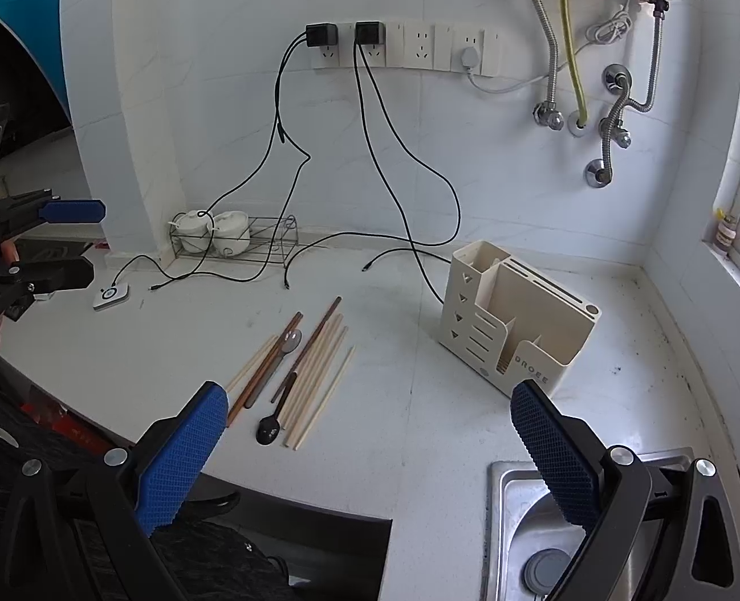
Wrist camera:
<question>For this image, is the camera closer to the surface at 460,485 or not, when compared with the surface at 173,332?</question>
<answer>yes</answer>
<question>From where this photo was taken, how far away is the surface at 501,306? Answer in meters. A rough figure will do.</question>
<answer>about 0.48 m</answer>
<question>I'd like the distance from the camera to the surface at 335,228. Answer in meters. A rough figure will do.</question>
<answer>about 0.78 m</answer>
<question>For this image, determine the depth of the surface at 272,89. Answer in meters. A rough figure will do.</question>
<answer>about 0.59 m</answer>
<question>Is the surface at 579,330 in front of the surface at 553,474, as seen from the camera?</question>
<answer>no</answer>
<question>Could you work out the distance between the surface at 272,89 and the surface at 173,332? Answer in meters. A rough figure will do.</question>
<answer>about 0.51 m</answer>
